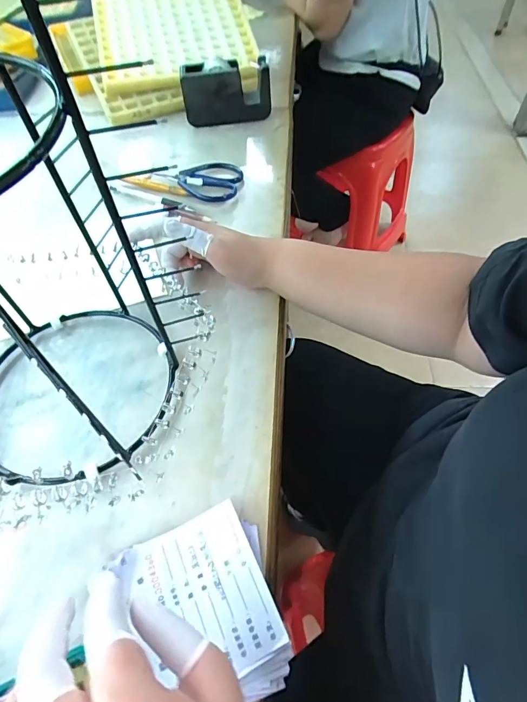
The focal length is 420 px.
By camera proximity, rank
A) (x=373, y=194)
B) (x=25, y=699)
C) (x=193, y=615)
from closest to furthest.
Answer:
(x=25, y=699) < (x=193, y=615) < (x=373, y=194)

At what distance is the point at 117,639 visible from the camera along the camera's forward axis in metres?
0.183

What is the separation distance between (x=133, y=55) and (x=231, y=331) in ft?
1.750

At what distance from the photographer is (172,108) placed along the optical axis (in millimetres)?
650

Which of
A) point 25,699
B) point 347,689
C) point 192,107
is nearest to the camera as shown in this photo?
point 25,699

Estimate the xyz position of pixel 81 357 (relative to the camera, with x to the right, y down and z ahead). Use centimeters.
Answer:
(-17.6, 0.7, 40.3)

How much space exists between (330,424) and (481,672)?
56.5cm

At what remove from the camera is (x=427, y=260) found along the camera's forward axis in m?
0.384

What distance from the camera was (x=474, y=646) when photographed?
0.206 m

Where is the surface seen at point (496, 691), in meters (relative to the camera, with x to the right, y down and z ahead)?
(0.104, 0.152, 0.187)

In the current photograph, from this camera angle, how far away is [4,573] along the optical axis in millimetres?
302

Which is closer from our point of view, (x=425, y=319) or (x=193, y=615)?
(x=193, y=615)

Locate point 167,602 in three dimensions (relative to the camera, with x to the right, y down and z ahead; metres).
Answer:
(-0.064, 0.167, 0.278)

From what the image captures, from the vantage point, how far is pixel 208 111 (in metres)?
0.616

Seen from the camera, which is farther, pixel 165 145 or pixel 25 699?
pixel 165 145

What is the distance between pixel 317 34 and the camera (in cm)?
94.4

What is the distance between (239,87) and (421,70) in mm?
702

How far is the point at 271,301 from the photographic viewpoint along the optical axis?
43.6 cm

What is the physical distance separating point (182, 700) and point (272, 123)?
672mm

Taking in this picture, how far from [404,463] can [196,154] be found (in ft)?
1.646

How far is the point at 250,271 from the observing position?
39.4 cm

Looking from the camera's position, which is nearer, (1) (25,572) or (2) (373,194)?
(1) (25,572)

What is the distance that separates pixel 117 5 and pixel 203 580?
855mm
